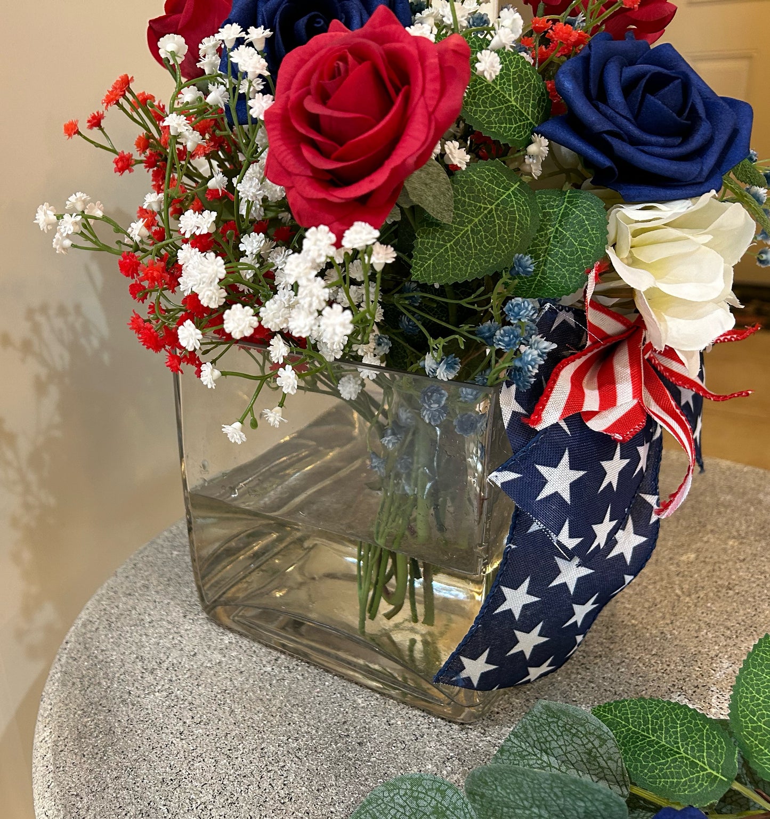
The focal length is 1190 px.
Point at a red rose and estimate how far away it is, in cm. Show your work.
Position in the image: (359, 117)
Opposite edges: (291, 207), (423, 37)
Size in pixels = sqrt((423 - 291)^2 + (207 - 37)^2) = 215 px
Actual size ≈ 7.0 cm
Depth = focal length * actual size / size in pixels = 1190 * 7.0 / 215 = 38.7 cm
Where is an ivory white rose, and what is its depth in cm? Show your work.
Position in the image: (681, 266)
Opposite edges: (672, 202), (695, 373)
Size in pixels = sqrt((695 - 672)^2 + (373 - 202)^2) = 173 px
Actual size ≈ 6.3 cm
Depth = focal length * actual size / size in pixels = 1190 * 6.3 / 173 = 43.3 cm
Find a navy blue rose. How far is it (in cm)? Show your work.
Position in the image: (647, 120)
Opposite edges: (557, 79), (737, 163)
Size in pixels = sqrt((737 - 557)^2 + (163 - 79)^2) = 199 px
Actual size ≈ 7.2 cm
Depth = focal length * actual size / size in pixels = 1190 * 7.2 / 199 = 43.1 cm
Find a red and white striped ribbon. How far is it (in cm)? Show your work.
Position in the image: (625, 384)
Opposite edges: (578, 352), (694, 440)
Size in pixels = sqrt((694 - 578)^2 + (440 - 352)^2) = 146 px
Actual size ≈ 5.7 cm
Depth = focal length * actual size / size in pixels = 1190 * 5.7 / 146 = 46.5 cm
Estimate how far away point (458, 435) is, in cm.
46.8
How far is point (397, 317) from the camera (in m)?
0.481
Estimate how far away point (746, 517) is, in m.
0.664
